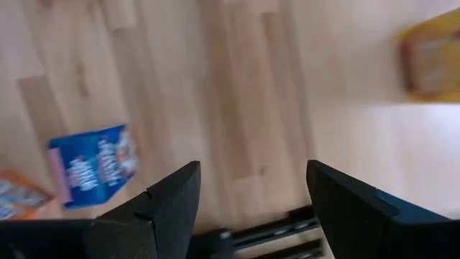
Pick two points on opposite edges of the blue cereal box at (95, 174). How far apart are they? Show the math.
Physical span: about 7.2 cm
Edges: (87, 132), (101, 203)
Span in the image = sqrt((101 - 87)^2 + (203 - 132)^2) = 72 px
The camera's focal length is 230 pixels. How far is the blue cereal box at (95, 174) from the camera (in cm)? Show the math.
Distance = focal length * physical span / span in the image = 230 * 7.2 / 72 = 23.0 cm
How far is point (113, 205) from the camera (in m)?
0.357
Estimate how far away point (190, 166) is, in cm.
10.0
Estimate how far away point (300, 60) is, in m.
0.218
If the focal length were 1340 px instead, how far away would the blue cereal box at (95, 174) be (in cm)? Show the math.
Distance = focal length * physical span / span in the image = 1340 * 7.2 / 72 = 134.0 cm
